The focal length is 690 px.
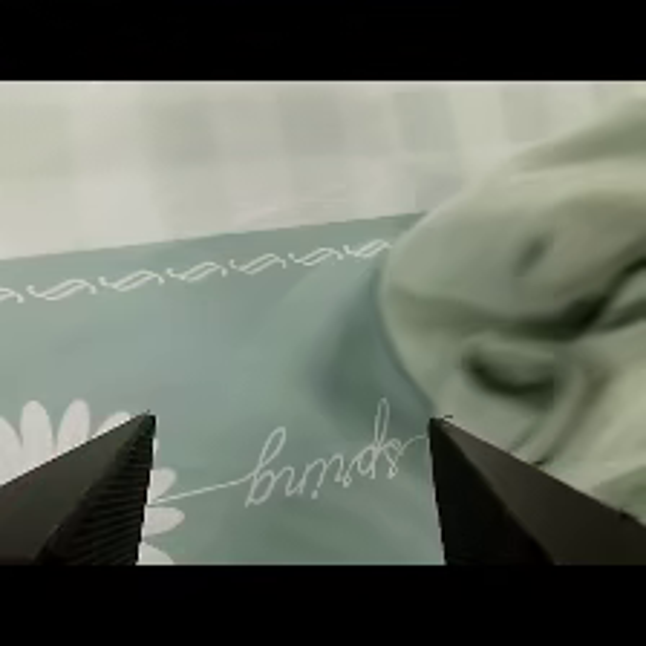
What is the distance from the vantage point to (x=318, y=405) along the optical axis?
382 mm

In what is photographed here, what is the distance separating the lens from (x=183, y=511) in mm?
350

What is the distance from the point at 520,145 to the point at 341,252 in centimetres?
15.2

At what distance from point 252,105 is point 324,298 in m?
0.117

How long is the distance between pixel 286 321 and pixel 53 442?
0.444 feet

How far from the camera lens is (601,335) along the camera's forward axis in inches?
17.74

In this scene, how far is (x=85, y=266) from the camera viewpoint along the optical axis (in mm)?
349

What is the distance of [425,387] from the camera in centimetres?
40.6

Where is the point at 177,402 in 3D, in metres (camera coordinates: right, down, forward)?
(-0.063, 0.035, 0.356)

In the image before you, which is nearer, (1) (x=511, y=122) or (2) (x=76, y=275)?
(2) (x=76, y=275)

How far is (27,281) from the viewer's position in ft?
1.111

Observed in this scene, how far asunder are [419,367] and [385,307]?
0.041 meters

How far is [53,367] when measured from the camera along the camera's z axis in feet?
1.106

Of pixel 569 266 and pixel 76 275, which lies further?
pixel 569 266

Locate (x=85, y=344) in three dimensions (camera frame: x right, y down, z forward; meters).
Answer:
(-0.107, 0.005, 0.344)

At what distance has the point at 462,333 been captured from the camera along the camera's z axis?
42.0 centimetres

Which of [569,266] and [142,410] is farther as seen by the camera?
[569,266]

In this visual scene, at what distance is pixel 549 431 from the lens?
0.430m

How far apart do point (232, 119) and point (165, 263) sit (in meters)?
0.092

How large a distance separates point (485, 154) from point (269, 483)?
0.812 ft

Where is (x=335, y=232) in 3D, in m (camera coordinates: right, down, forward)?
(0.020, -0.059, 0.399)
